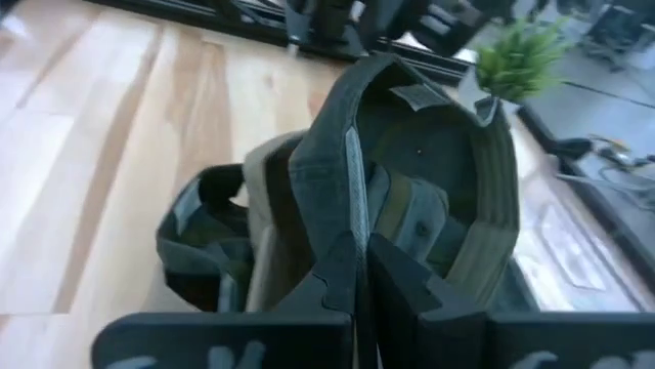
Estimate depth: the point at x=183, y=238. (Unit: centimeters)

Approx. 18.8 cm

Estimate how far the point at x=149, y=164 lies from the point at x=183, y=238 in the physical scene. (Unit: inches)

Approx. 5.0 in

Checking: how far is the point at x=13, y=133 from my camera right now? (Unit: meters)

Approx. 0.260 m

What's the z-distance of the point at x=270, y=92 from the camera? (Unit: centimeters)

Approx. 40.1 cm

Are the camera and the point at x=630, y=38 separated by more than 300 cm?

Yes

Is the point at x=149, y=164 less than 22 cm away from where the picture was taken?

No

